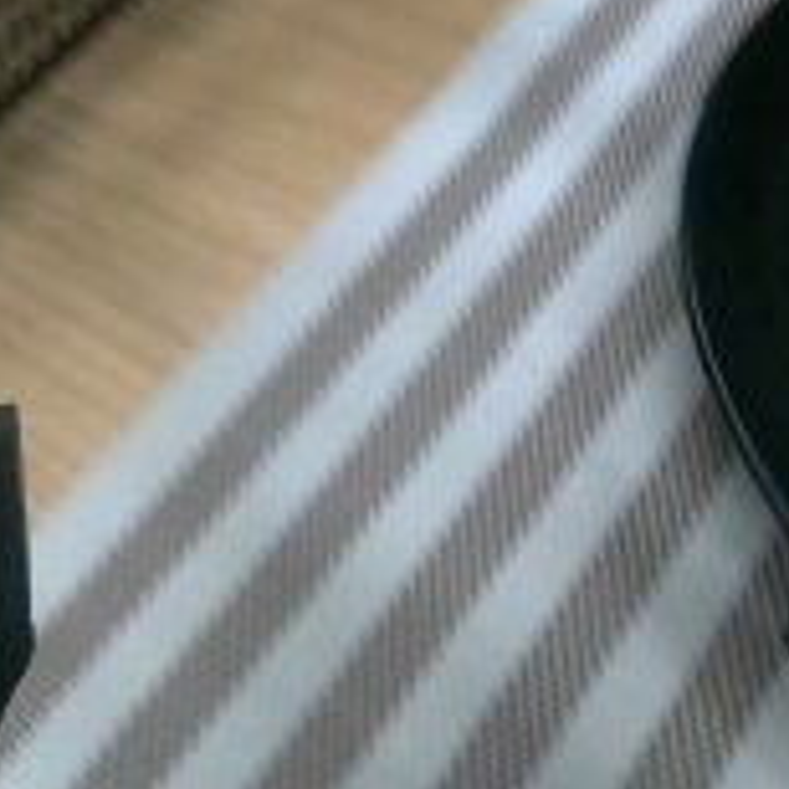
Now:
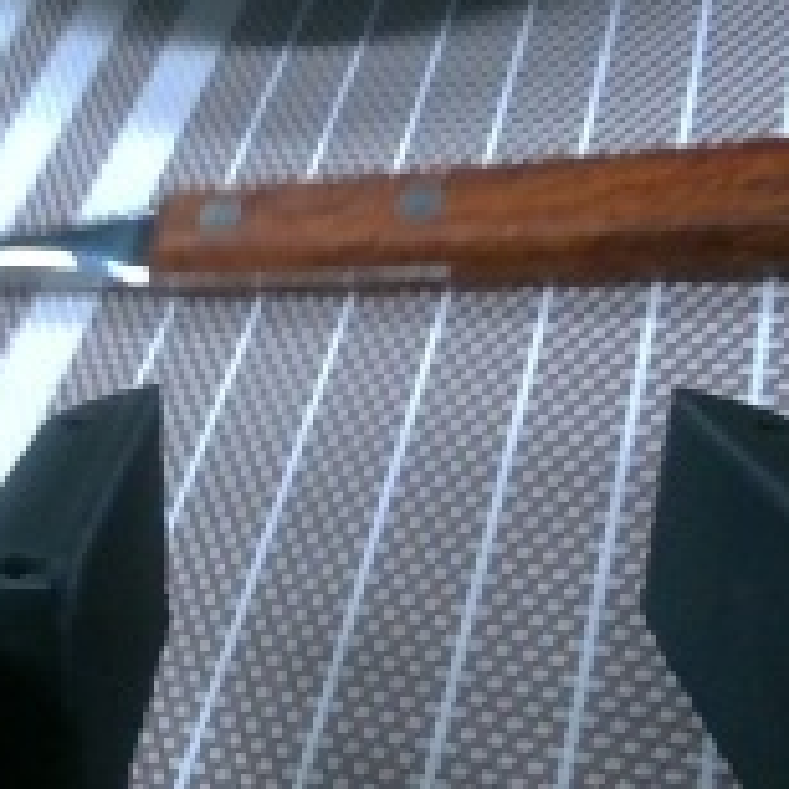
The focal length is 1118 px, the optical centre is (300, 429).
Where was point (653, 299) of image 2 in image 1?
out of view
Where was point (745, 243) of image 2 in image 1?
out of view
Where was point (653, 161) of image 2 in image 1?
out of view
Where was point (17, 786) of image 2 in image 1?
on the gripper
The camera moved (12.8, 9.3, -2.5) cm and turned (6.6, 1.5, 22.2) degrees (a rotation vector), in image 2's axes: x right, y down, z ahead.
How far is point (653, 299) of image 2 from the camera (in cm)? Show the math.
In image 1: out of view, so can't triangulate
Depth ≈ 13.4 cm
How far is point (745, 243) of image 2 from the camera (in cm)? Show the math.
In image 1: out of view, so can't triangulate
Depth ≈ 12.8 cm
